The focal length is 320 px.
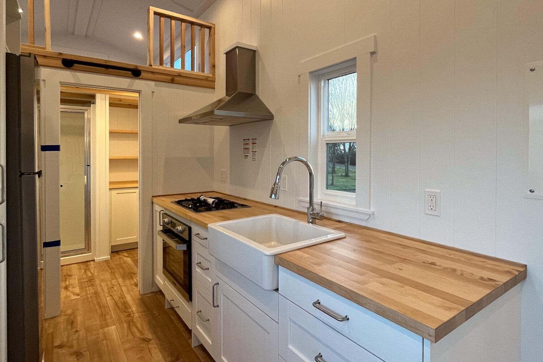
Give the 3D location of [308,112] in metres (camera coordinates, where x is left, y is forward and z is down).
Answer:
(-0.24, 2.11, -0.46)

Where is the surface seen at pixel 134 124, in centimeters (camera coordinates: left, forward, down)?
(194, 450, -80)

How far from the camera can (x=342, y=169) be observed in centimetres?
200

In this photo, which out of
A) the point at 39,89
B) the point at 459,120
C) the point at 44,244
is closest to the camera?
the point at 459,120

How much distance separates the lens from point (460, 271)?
1.11m

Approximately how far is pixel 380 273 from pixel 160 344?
1.76 metres

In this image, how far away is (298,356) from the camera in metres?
1.18

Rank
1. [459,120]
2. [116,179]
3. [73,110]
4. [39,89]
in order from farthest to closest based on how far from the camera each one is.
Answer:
[116,179]
[73,110]
[39,89]
[459,120]

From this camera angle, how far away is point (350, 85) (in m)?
1.94

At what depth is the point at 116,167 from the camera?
4.35 meters

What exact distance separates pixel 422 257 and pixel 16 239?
1.80m

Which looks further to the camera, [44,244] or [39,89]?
[44,244]

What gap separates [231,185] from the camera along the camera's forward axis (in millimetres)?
3064

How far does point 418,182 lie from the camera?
59.1 inches

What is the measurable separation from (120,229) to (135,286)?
1.20m

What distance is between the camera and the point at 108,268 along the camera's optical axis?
356cm

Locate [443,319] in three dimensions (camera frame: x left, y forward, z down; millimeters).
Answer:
(-414, 767, 334)

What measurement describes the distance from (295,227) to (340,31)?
1.18m

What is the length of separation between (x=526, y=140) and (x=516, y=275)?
0.48 meters

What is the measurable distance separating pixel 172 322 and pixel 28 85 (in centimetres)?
185

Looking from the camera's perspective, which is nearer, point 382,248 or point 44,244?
point 382,248

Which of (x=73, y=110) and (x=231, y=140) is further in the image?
(x=73, y=110)

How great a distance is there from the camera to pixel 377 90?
1.66 meters
